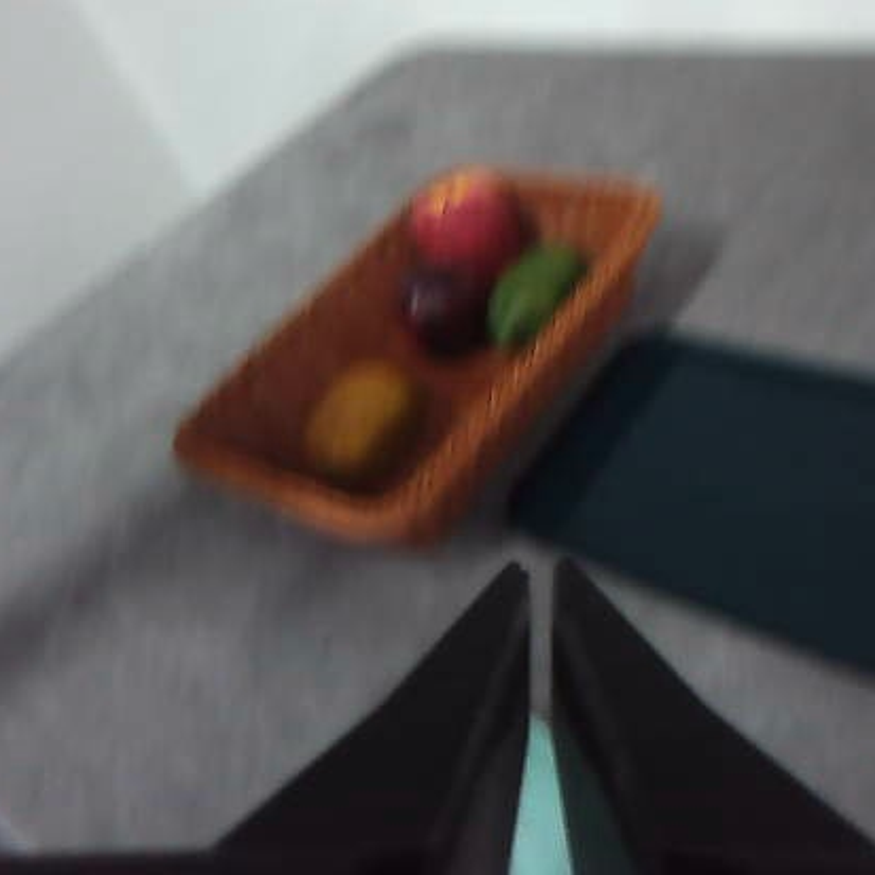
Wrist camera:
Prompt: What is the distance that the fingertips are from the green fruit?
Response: 441mm

